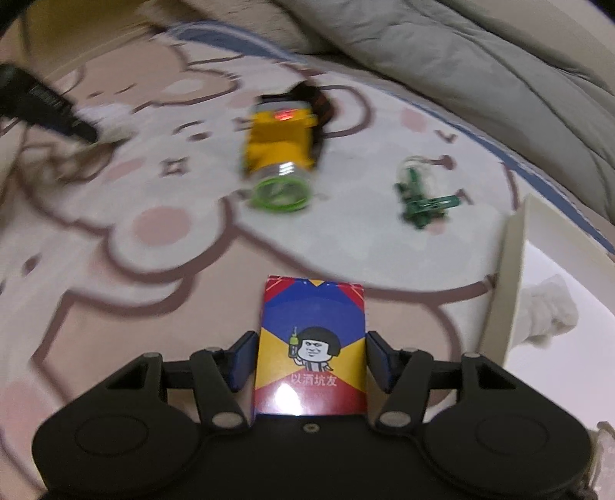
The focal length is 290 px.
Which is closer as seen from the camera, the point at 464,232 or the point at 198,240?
the point at 198,240

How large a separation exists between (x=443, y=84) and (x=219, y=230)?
44.0cm

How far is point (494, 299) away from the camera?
0.637ft

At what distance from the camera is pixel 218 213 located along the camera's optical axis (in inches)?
8.17

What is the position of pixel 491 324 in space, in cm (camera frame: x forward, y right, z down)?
(17.4, 12.6, 4.0)

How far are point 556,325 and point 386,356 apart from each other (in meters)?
0.168

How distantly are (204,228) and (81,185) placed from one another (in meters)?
0.161

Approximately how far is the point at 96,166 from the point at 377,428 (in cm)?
32.6

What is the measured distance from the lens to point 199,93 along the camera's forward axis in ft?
1.001

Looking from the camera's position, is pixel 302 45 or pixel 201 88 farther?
pixel 302 45

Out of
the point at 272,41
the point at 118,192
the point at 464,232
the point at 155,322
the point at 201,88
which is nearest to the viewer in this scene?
the point at 155,322

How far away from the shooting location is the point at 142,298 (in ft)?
0.530

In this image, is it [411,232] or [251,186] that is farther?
[411,232]

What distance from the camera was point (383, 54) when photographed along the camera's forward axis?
396 millimetres

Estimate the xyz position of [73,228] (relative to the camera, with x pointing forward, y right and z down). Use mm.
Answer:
(179, -205, -33)

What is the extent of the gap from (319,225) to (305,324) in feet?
0.346

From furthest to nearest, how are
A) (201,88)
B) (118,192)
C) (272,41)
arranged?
(272,41) > (201,88) > (118,192)

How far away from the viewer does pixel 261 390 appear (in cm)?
11.3

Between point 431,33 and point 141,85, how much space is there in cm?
50.9

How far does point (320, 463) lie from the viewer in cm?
4.4

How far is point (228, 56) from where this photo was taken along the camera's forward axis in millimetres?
362

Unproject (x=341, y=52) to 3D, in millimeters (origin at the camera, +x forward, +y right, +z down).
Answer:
(496, 60, -469)

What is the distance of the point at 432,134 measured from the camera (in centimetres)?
28.0
